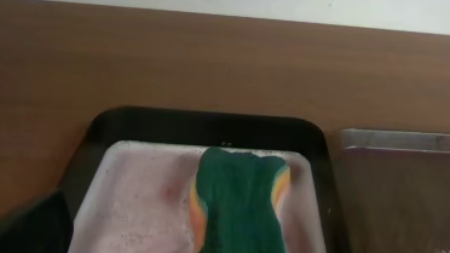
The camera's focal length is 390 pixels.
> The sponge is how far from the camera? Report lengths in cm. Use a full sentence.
By my estimate, the sponge is 28.0 centimetres from the camera.
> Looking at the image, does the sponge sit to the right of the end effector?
no
